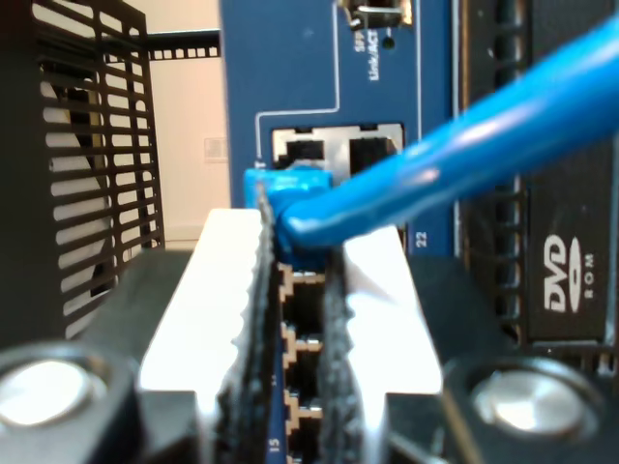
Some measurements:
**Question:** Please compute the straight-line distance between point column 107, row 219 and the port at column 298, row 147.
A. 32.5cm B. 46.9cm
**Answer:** A

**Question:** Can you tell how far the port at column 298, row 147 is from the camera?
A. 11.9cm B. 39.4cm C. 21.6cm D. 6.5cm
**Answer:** A

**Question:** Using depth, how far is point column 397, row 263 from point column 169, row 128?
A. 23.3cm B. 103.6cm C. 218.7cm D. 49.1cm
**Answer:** C

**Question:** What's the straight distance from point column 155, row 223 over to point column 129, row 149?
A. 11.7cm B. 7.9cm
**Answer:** B

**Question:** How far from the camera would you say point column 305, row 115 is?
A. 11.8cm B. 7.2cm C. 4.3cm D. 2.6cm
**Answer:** A

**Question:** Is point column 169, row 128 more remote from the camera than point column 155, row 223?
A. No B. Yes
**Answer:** B

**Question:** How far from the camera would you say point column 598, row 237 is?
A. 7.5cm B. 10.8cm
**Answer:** B

